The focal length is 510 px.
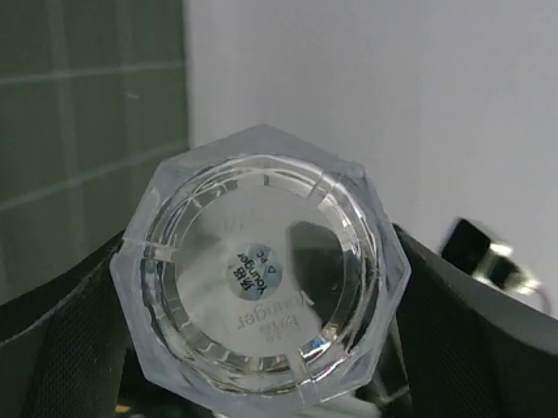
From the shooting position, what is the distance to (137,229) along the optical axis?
0.387 ft

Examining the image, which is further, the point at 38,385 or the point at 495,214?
the point at 495,214

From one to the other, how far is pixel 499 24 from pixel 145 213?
2.044 feet

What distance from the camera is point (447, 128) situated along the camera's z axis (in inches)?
26.80

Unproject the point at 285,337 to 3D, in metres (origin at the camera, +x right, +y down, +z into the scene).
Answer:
(0.001, 0.029, 0.117)

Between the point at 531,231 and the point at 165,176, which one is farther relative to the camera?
the point at 531,231

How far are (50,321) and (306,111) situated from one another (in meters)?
0.68

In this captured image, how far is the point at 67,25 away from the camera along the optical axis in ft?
1.62

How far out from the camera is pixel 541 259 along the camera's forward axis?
2.290 ft

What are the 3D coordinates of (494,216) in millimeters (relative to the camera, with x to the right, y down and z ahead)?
(293, 9, 699)

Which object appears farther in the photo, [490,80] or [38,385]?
[490,80]

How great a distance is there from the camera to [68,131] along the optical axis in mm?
514

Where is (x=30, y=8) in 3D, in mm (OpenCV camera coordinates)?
(-224, -181, 449)

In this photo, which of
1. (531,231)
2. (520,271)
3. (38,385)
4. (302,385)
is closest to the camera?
(38,385)

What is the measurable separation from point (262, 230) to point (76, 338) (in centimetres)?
4.5

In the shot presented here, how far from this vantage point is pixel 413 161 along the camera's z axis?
2.338 feet

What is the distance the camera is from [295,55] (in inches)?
28.28

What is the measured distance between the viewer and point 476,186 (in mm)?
694

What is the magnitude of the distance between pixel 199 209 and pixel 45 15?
440mm

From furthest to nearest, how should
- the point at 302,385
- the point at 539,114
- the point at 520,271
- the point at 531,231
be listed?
the point at 531,231 → the point at 539,114 → the point at 520,271 → the point at 302,385

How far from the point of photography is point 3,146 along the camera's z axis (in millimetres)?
443

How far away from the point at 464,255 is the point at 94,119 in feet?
1.30
